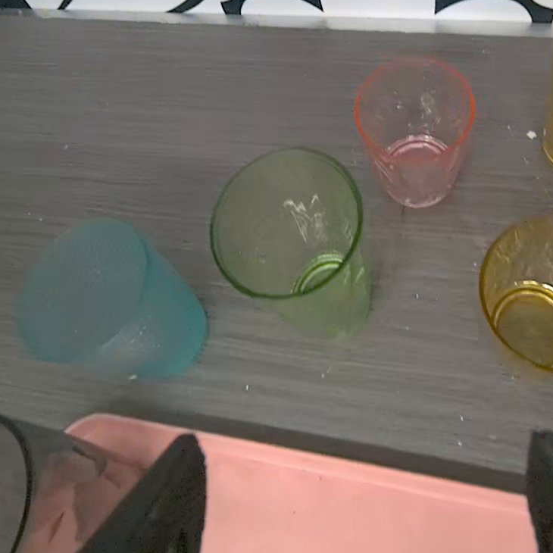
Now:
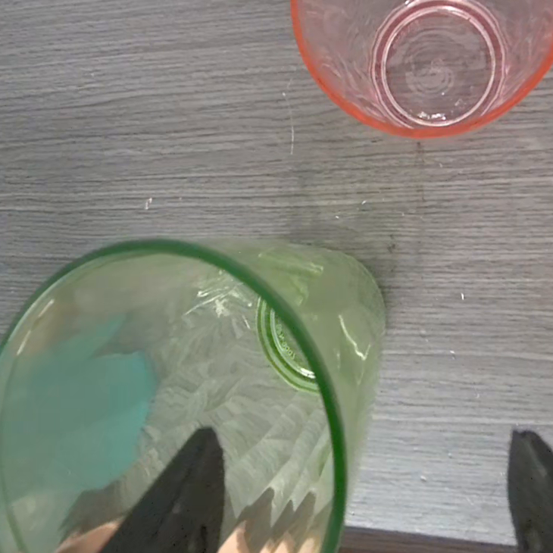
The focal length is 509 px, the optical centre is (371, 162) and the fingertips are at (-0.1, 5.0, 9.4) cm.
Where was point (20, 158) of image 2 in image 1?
[163, 190]
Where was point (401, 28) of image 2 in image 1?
[402, 151]
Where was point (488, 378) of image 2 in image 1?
[428, 345]
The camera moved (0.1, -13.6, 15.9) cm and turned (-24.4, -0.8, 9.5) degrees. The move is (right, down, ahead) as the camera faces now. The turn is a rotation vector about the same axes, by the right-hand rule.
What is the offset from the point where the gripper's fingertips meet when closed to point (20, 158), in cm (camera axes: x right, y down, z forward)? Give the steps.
Match in image 1: (163, 190)
Lens distortion: small
With the camera's turn undone = (163, 190) rotated by (24.4, 0.8, -9.5) degrees = (149, 2)
Disparity in y = 2 - 158 = -156 px
Pixels from centre = 2 - 162 = -160 px
Depth = (focal length * move down - pixels from centre * move ahead) / disparity = (509 * (-13.6) - (-160) * 15.9) / (-156) = (-6922.4 - (-2544)) / (-156) = -4378.4 / (-156) = 28.1 cm
Right of the camera = (x - centre x) * depth / focal length = (20 - 371) * 28.1 / 509 = -19.4 cm
Down from the camera = (y - centre y) * depth / focal length = (158 - 162) * 28.1 / 509 = -0.2 cm
From the fingertips = (right, down, depth) - fingertips = (-19.4, -0.2, 28.1) - (-0.1, 5.0, 9.4) = (-19.3, -5.2, 18.7) cm
Between the fingers? no
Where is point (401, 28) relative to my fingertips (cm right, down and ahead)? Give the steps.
Match in image 1: (402, 151)
Lens distortion: small
With the camera's turn undone = (402, 151) rotated by (24.4, 0.8, -9.5) degrees = (391, -88)
Disparity in y = -88 - 28 = -116 px
Pixels from centre = -88 - 162 = -250 px
Depth = (focal length * move down - pixels from centre * move ahead) / disparity = (509 * (-13.6) - (-250) * 15.9) / (-116) = (-6922.4 - (-3975)) / (-116) = -2947.4 / (-116) = 25.4 cm
Right of the camera ~ 1.5 cm
Down from the camera ~ -6.2 cm
From the fingertips = (right, down, depth) - fingertips = (1.5, -6.2, 25.4) - (-0.1, 5.0, 9.4) = (1.6, -11.2, 16.0) cm
Between the fingers? no
